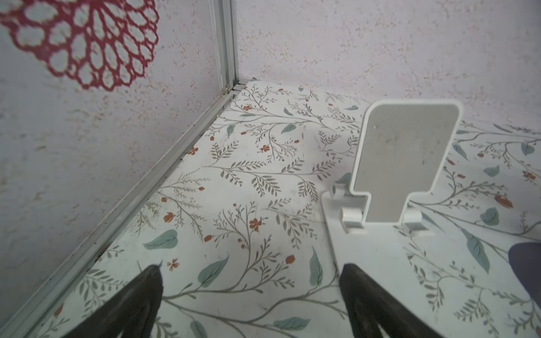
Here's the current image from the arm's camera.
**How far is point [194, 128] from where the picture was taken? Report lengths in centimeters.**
34.5

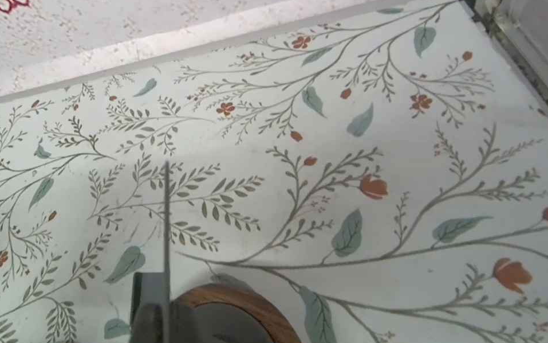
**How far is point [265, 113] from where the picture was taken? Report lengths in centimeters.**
32.5

